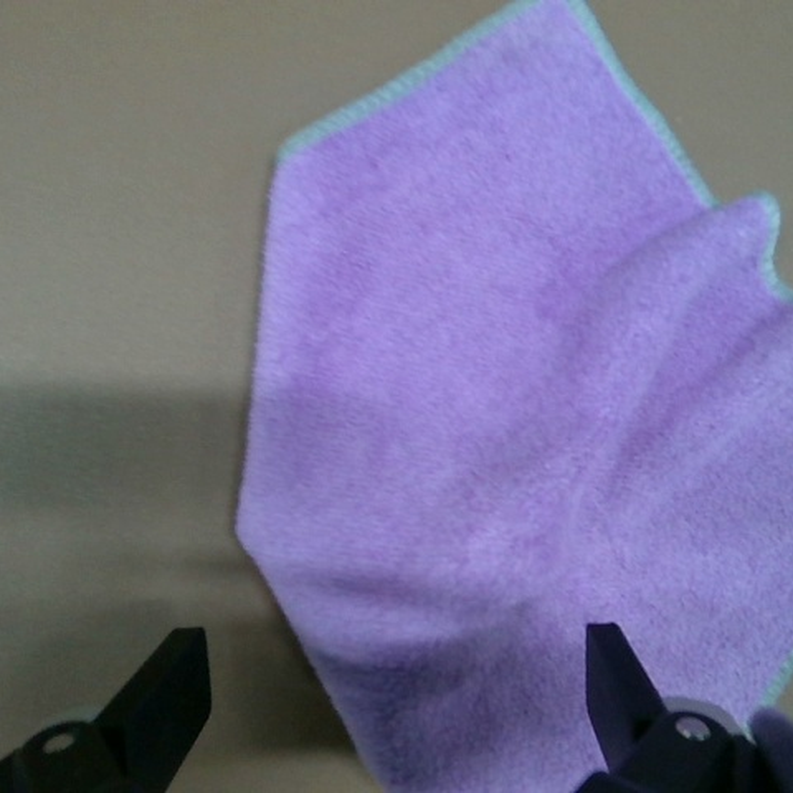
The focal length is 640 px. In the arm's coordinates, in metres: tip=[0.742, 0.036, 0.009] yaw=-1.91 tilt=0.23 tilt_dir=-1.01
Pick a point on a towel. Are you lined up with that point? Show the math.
Towel: pixel (552, 408)
Spot straight below the gripper: (397, 630)
Offset right in the picture: about 0.044 m
Offset up in the picture: about 0.058 m
Picture right, in the arm's axes = (cos(yaw), sin(yaw)) = (cos(-1.91), sin(-1.91)) = (-0.333, -0.943)
Picture up, in the arm's axes = (-sin(yaw), cos(yaw)) = (0.943, -0.333)
Move = offset right * picture right + offset up * picture up = 0.044 * (-0.333, -0.943) + 0.058 * (0.943, -0.333) = (0.040, -0.061) m
Goal = tip + move = (0.742, 0.036) + (0.040, -0.061) = (0.782, -0.025) m
Length of the move = sqrt(0.040^2 + (-0.061)^2) = 0.073 m
Lined up (within 0.02 m)? 0.073 >= 0.02, so no
